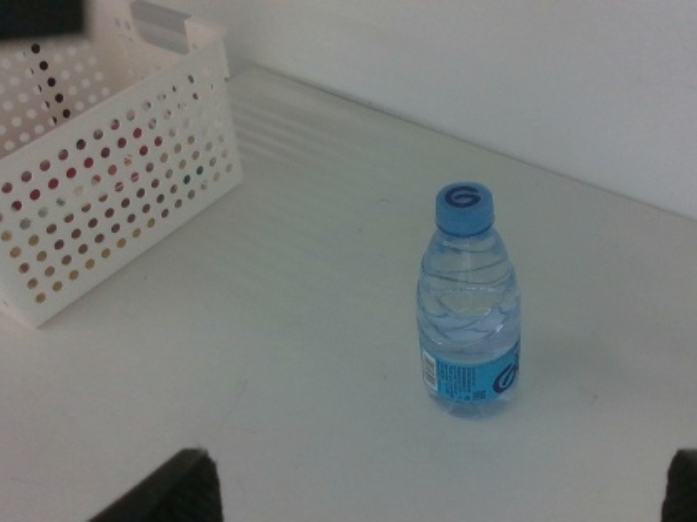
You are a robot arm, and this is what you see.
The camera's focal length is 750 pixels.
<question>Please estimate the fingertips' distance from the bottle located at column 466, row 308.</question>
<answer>About 0.322 metres.</answer>
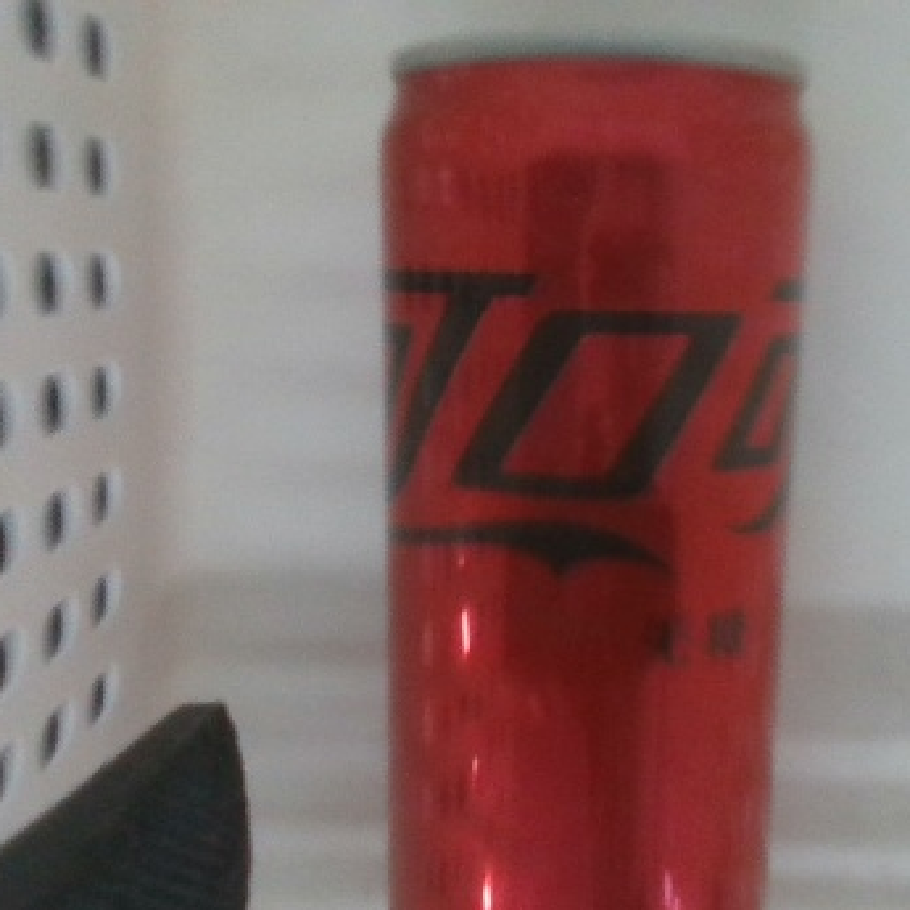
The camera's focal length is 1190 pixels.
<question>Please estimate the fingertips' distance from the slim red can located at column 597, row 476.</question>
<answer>About 0.040 metres.</answer>
